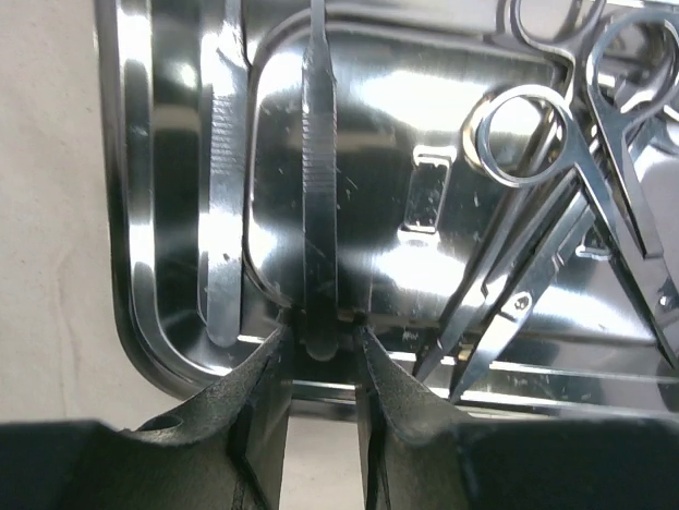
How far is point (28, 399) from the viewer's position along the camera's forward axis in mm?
161

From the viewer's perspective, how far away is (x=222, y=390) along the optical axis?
0.09 metres

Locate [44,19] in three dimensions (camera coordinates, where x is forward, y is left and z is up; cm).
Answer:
(11.7, 8.0, 6.4)

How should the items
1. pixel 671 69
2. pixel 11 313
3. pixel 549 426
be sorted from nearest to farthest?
pixel 549 426, pixel 671 69, pixel 11 313

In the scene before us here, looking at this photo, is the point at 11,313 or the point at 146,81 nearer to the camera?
the point at 146,81

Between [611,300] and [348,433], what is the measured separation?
108 mm

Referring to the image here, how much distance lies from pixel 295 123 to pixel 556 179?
8.1 cm

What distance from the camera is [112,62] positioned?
0.12 m

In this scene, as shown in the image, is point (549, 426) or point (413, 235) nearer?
point (549, 426)

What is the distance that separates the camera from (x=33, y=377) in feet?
0.52

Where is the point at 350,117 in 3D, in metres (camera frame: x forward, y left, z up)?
(0.125, -0.003, 0.040)

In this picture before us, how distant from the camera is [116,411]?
162 millimetres

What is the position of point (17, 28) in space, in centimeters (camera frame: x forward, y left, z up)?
(11.7, 8.7, 6.1)

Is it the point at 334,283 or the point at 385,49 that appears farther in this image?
the point at 334,283

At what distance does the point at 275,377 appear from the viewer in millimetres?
104

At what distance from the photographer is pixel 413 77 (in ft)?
0.40

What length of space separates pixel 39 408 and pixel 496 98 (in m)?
0.20

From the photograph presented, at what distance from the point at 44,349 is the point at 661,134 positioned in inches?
8.48

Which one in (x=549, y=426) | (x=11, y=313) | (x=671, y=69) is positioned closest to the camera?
(x=549, y=426)

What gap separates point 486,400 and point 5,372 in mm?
179

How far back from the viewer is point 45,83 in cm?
12.2

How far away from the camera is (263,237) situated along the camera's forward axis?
13.8 cm

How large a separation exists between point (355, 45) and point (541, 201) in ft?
0.24
